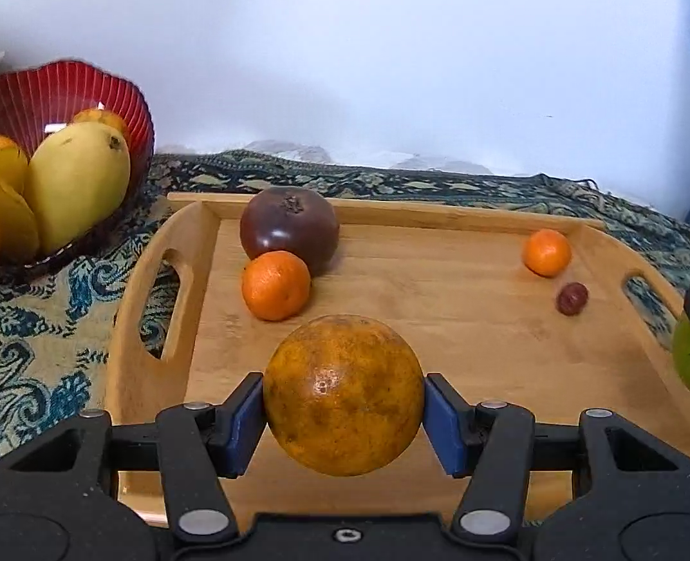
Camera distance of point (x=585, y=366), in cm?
27.7cm

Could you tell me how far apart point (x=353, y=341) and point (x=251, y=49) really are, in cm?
45.9cm

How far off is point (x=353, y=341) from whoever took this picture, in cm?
13.2cm

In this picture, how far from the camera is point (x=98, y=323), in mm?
268mm

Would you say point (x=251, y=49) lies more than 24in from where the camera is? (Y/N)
N

